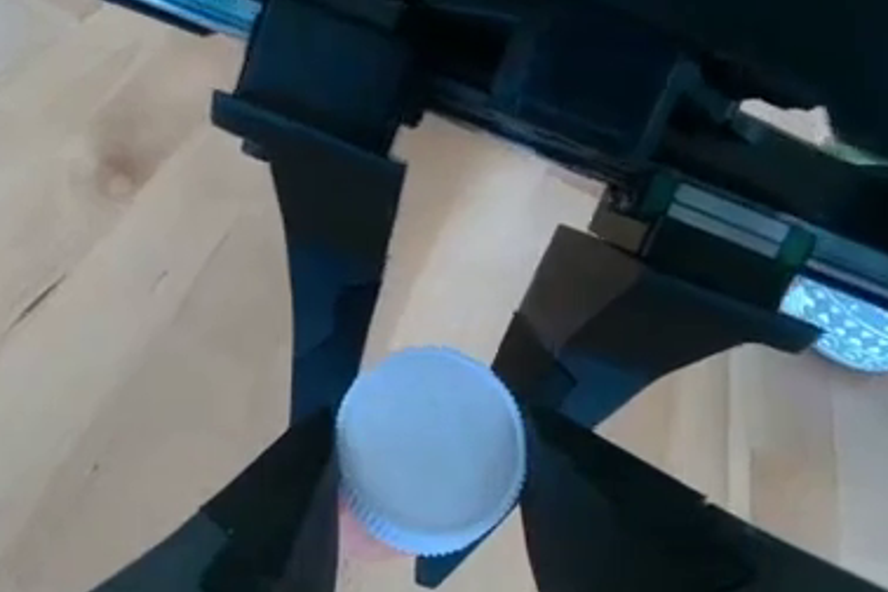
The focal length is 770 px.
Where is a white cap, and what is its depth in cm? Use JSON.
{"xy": [431, 454], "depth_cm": 9.9}
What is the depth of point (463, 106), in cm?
11.6
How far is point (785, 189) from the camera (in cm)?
11.6
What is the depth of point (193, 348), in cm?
33.2
